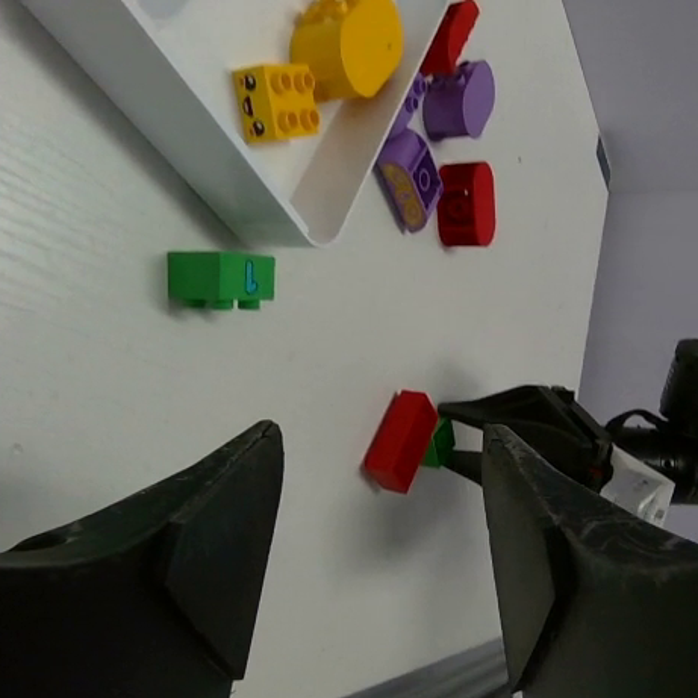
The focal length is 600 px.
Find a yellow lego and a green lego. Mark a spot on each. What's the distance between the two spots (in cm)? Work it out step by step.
Yellow lego: pixel (347, 41), depth ≈ 28.3 cm
Green lego: pixel (217, 280), depth ≈ 23.5 cm
Difference across the image ≈ 13.1 cm
Depth difference = 28.3 − 23.5 = 4.8 cm
Distance = √(difference across the image² + depth difference²) = √(13.1² + 4.8²) = 14.0 cm
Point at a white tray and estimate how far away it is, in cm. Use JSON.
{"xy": [162, 56], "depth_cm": 19.0}
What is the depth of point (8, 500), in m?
0.202
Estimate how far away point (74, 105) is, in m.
0.208
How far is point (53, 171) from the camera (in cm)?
20.4
